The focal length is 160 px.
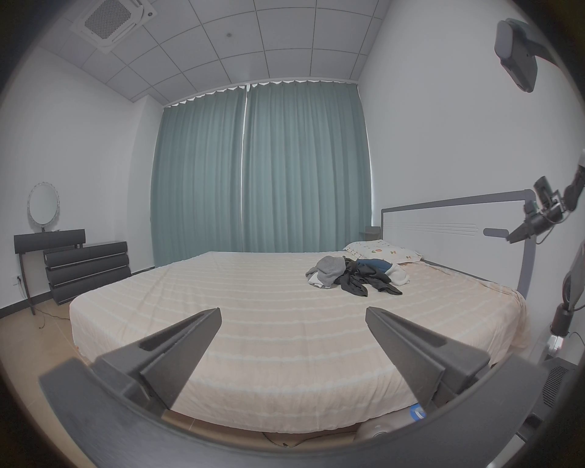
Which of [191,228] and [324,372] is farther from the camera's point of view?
[191,228]

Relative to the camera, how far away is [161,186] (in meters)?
1.986

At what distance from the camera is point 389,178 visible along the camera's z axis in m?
1.459

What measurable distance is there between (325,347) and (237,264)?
3.108 ft

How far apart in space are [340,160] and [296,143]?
623 millimetres

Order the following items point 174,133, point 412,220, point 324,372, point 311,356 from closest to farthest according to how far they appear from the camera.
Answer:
point 324,372 → point 311,356 → point 412,220 → point 174,133

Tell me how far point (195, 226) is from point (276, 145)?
5.161ft

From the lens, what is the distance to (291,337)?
0.387 meters

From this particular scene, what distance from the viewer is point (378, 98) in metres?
1.359

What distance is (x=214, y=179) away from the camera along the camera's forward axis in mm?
1957

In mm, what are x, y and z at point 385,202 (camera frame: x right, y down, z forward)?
(1035, -348, 1569)

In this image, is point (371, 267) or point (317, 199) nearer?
point (371, 267)

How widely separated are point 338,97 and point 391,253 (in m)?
2.282

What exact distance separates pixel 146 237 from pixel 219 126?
6.762 feet

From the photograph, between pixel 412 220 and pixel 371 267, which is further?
pixel 412 220

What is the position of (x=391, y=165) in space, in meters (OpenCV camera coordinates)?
(1.032, -0.705, 1.398)

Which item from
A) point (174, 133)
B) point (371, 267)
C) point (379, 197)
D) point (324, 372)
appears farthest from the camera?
point (174, 133)

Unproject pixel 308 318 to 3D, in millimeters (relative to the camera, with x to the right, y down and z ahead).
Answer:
(55, 278, 480)

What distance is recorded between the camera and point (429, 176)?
2.889 ft

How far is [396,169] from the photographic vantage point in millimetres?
1310

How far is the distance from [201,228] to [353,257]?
6.377ft

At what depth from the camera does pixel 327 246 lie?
1972 mm

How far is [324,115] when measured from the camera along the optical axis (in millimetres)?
1851
